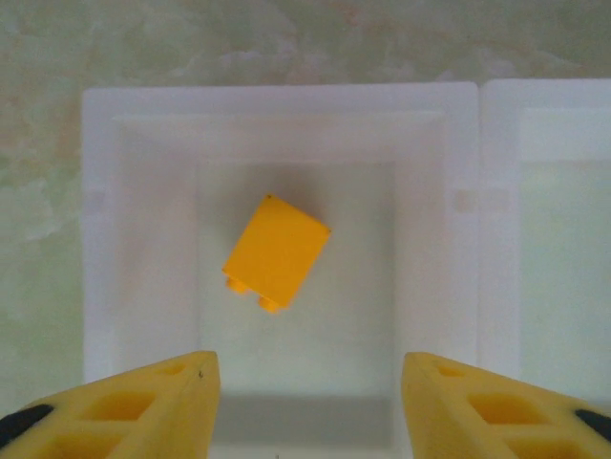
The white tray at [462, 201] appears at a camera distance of 10.9 centimetres.
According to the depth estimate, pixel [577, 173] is 17.8 centimetres from the camera.
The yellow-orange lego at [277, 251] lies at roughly 15.7 centimetres from the camera.
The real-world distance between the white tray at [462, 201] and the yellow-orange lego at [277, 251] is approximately 7.7 centimetres.
